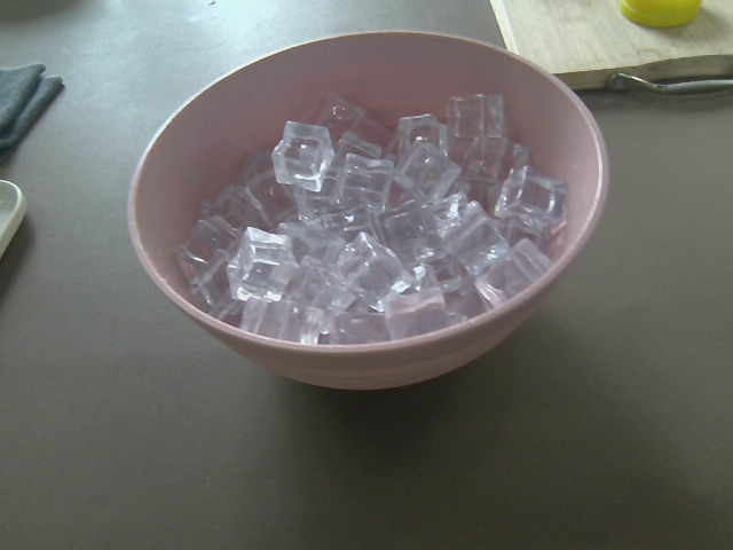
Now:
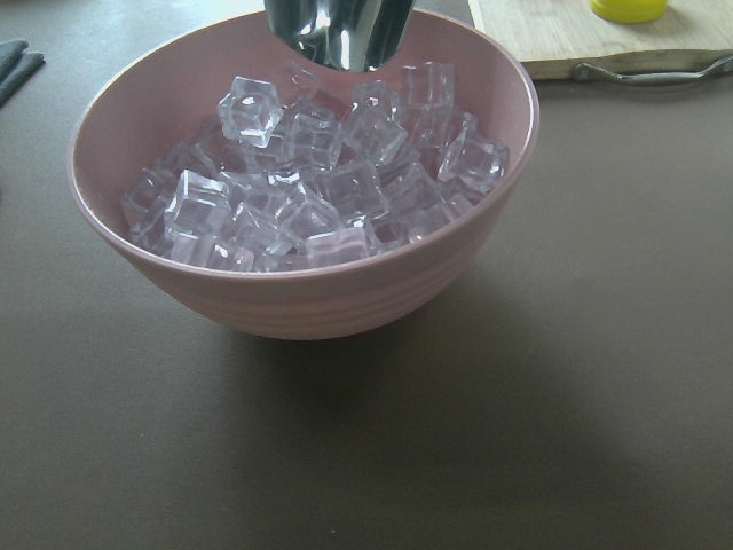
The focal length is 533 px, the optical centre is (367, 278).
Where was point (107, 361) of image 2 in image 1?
[164, 408]
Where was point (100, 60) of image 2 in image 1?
[120, 81]
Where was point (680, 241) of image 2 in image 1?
out of view
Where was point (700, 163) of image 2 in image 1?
out of view
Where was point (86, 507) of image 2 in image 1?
out of view
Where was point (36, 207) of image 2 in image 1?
[73, 244]
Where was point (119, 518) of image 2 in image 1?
out of view
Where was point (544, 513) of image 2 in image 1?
out of view
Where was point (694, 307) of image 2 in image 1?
out of view
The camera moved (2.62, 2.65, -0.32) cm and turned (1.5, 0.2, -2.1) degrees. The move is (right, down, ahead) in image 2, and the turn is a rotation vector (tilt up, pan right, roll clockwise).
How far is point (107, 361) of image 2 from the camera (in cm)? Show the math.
Match in image 1: (164, 408)
Lens distortion: small
With the camera's turn undone = (164, 408) rotated by (-1.5, -0.2, 2.1) degrees = (156, 415)
Shift in y = 415 − 361 = 54 px
Pixels from centre = 415 − 278 = 137 px
Depth = (focal length × move down − pixels from centre × move ahead) / shift = (533 × 2.65 − 137 × (-0.32)) / 54 = (1412.45 − (-43.84)) / 54 = 1456.29 / 54 = 27.0 cm
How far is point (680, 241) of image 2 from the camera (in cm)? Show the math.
Match in image 1: out of view, so can't triangulate
Depth ≈ 29.4 cm
